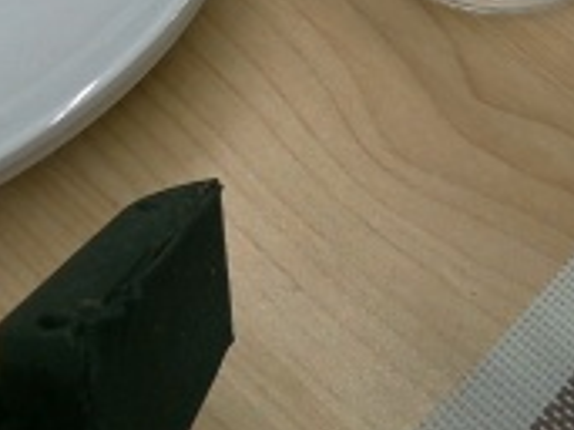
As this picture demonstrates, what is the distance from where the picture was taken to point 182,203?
9.0 centimetres

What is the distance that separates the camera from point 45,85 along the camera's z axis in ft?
0.450

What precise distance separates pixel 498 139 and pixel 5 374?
0.116 meters

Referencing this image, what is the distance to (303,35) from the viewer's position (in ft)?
0.564

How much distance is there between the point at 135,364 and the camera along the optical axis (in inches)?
2.87

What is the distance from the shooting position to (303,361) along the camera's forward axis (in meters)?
0.136

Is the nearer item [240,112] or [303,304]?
[303,304]

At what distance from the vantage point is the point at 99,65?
0.453 ft

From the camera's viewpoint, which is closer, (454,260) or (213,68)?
(454,260)

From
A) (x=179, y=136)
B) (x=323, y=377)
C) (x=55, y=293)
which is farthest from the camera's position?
(x=179, y=136)

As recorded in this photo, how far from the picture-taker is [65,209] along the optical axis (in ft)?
0.505

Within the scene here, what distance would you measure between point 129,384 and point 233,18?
0.120 m

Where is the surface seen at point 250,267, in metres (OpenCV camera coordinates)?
(-0.006, 0.010, 0.145)

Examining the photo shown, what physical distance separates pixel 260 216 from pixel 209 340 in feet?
0.196

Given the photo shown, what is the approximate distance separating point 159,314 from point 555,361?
84 millimetres

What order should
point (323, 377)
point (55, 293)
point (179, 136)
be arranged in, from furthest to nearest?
point (179, 136) → point (323, 377) → point (55, 293)

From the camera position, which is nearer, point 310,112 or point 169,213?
point 169,213

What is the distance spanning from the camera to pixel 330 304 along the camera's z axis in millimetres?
140

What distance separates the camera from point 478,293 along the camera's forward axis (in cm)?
13.9

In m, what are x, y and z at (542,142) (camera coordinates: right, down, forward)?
(0.056, -0.016, 0.154)

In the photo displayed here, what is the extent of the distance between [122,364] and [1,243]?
0.090 metres

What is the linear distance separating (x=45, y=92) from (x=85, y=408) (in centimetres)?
8.3

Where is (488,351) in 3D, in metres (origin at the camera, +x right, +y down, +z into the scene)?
(0.038, 0.025, 0.133)
